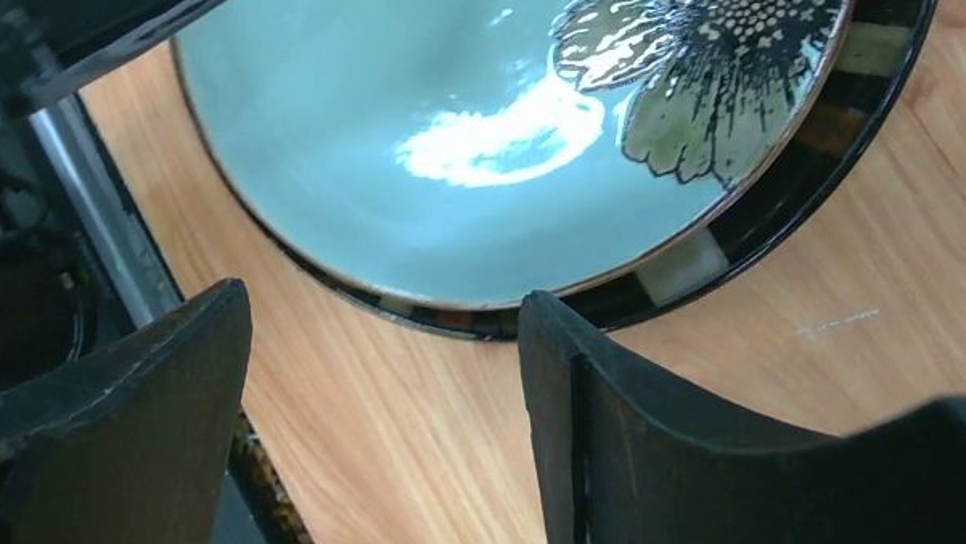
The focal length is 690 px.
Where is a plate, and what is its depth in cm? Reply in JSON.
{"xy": [508, 84], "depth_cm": 20.6}
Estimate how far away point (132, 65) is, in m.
0.28
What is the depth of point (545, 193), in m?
0.20
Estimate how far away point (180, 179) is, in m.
0.28
